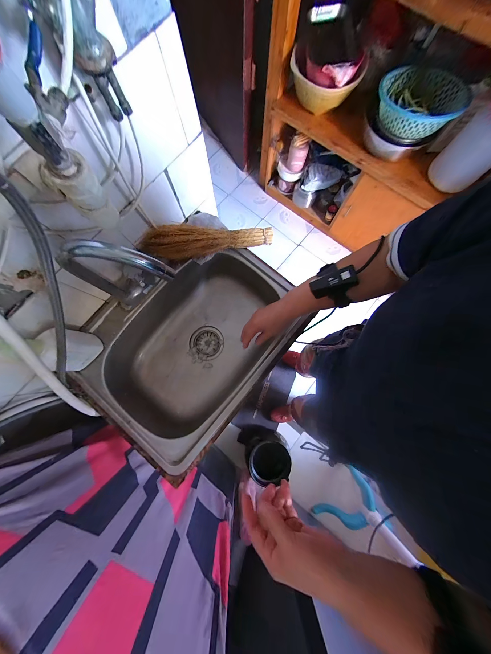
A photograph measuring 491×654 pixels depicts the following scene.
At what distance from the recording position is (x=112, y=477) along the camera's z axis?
1.585 feet

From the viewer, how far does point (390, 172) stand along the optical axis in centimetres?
82.2

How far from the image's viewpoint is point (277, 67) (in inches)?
31.60

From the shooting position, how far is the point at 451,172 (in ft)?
2.424

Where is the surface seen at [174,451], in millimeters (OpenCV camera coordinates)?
(-164, 287, 476)

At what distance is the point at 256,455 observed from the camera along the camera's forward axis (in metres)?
0.955

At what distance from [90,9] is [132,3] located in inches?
4.15

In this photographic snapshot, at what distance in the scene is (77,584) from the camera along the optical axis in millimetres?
319

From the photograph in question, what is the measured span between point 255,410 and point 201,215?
953 millimetres

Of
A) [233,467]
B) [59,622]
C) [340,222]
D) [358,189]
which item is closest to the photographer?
[59,622]

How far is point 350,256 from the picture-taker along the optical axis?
0.362 metres

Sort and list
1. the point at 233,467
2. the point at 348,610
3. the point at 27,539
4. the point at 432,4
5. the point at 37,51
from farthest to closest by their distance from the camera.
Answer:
the point at 233,467 > the point at 432,4 > the point at 27,539 > the point at 348,610 > the point at 37,51

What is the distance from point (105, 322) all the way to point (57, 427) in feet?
1.027

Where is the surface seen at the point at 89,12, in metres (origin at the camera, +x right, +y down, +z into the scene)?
(-0.147, -0.296, 0.195)

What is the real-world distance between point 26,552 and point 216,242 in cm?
62.8

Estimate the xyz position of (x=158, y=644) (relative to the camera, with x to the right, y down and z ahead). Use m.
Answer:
(-0.137, 0.501, 0.326)

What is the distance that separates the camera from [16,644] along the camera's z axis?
244 millimetres

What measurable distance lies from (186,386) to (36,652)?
0.438 m

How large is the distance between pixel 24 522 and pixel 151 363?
359 millimetres

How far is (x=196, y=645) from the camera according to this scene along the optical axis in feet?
1.162

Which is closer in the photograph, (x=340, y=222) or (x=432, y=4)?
(x=432, y=4)

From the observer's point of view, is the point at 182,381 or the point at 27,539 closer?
the point at 27,539

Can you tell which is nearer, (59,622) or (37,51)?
(37,51)
